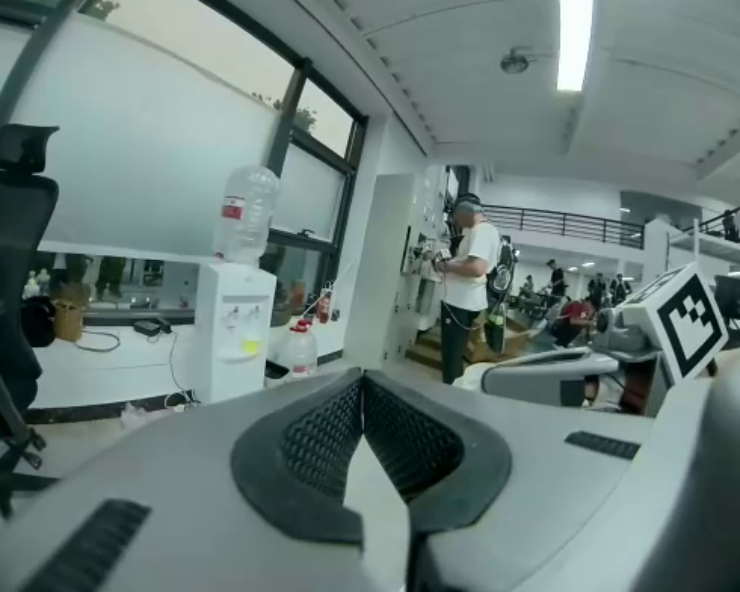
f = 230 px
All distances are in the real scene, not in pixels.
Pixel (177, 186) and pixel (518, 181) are 872 cm apart.
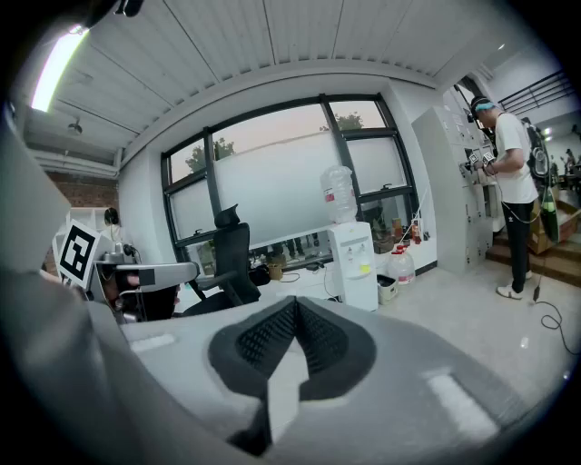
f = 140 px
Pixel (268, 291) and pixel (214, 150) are 201 cm apart.
